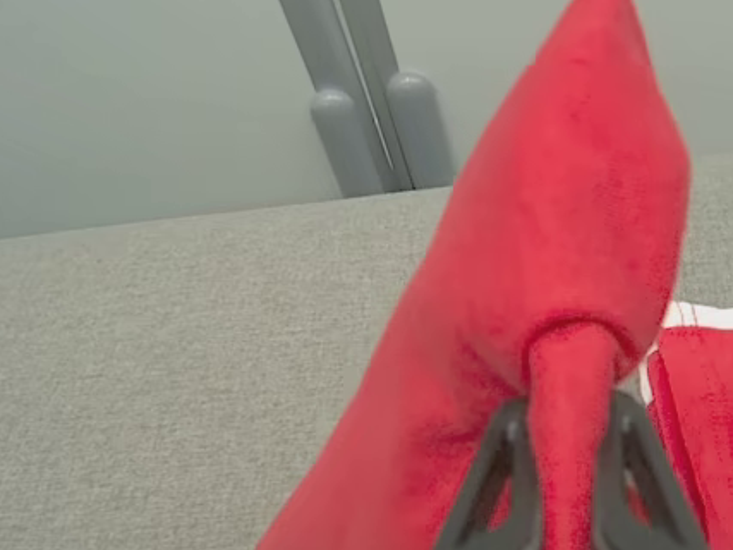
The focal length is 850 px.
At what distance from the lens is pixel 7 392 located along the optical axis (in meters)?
0.40

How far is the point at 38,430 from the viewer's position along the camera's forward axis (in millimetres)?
378

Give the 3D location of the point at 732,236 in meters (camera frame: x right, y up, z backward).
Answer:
(0.168, 0.019, -0.370)

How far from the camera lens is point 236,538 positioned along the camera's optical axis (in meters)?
0.32

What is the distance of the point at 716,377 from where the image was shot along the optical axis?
0.867ft

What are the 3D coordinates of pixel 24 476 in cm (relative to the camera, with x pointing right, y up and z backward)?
(-13.4, -8.2, -36.2)

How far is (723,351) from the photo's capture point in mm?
274

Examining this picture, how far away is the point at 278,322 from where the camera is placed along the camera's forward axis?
0.39 m

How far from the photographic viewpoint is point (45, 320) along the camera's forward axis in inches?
16.94

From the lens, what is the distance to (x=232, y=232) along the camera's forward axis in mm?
450

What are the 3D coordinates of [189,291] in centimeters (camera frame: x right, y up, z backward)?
(-8.1, -0.9, -42.1)

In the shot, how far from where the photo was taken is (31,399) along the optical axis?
1.289 ft
